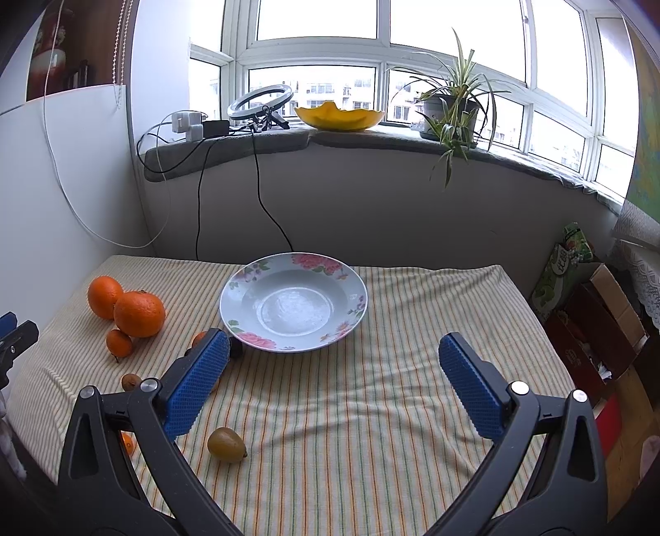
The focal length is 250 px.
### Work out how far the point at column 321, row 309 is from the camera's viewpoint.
Its depth is about 313mm.

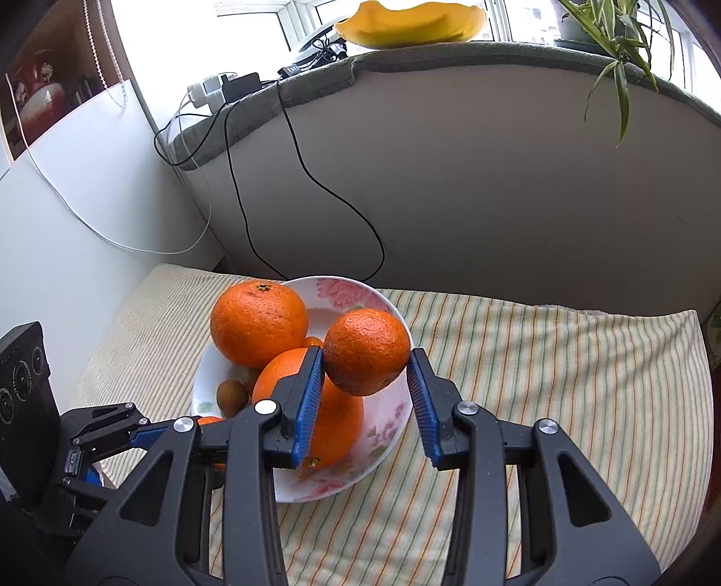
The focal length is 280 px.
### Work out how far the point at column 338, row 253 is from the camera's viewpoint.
Its depth is about 485mm.

